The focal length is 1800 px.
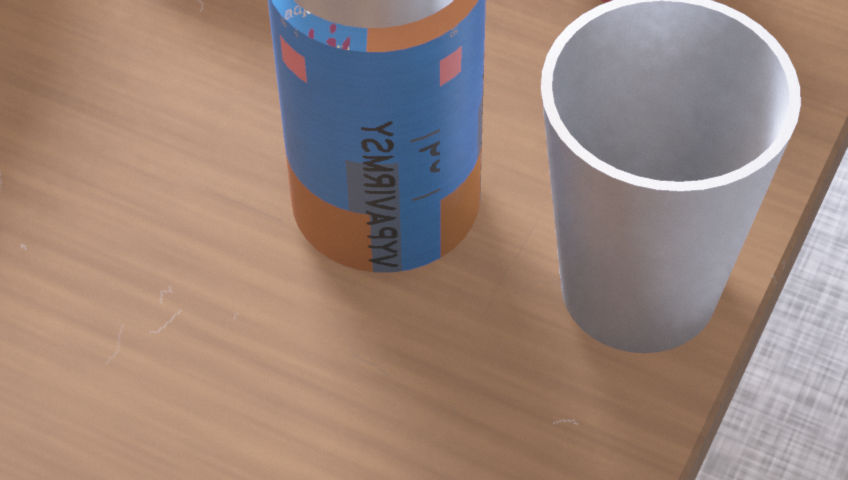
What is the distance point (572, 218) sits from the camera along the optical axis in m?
0.52

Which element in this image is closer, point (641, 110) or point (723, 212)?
point (723, 212)

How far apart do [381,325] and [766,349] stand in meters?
0.78

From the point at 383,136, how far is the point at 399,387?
0.09m

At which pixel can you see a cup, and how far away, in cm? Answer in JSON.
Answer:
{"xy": [660, 125], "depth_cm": 56.0}

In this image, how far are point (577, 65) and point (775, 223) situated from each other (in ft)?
0.37

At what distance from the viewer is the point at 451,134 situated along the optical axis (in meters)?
0.54

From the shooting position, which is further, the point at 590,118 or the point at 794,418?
the point at 794,418

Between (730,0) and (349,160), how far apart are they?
192 mm

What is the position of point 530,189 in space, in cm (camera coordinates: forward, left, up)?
(60.8, -3.6, 1.7)

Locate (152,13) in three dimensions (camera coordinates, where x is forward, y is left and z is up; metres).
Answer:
(0.656, 0.099, 0.082)

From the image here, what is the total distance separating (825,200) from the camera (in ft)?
4.56

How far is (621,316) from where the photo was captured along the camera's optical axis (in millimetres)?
551

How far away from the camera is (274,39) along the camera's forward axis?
522 millimetres

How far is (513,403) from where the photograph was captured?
560mm

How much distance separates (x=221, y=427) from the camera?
0.56 m

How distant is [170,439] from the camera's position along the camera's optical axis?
0.55m

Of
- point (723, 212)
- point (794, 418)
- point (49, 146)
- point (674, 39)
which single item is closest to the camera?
point (723, 212)
